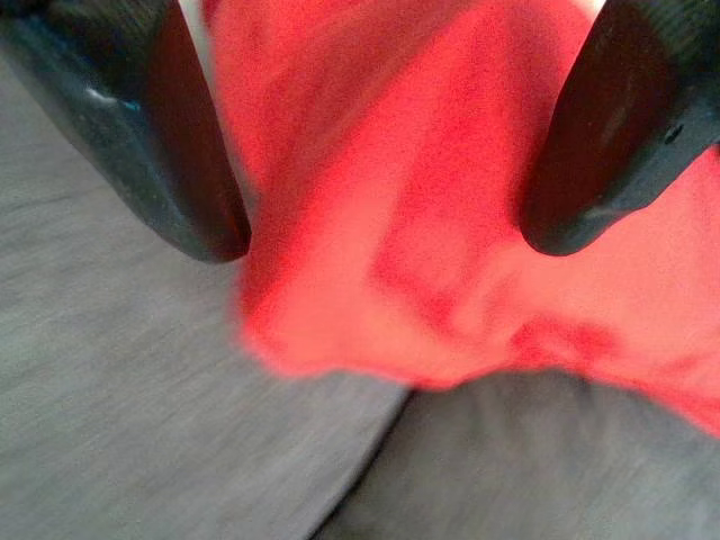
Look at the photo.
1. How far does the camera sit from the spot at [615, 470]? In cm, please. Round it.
22 cm
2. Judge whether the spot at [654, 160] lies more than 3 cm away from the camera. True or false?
true
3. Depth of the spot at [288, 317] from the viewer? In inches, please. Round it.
4 in
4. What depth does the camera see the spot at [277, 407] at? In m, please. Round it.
0.22 m
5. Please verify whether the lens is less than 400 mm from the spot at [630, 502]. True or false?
true
